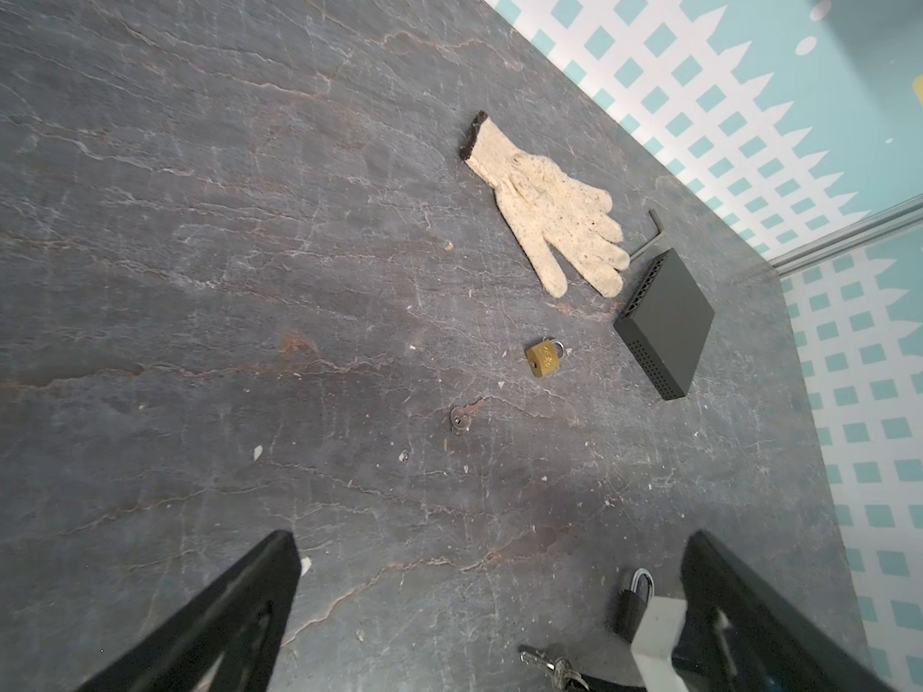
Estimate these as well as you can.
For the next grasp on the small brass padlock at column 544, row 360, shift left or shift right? right
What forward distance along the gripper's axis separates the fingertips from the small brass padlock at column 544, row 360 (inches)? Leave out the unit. 9
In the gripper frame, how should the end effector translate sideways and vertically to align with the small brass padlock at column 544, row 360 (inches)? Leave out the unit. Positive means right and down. [2, 3]
